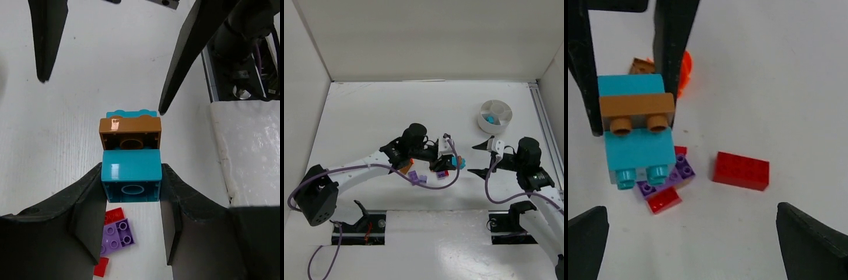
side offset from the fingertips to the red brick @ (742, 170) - right 5.0 centimeters
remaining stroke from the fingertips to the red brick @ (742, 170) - 14.4 centimeters
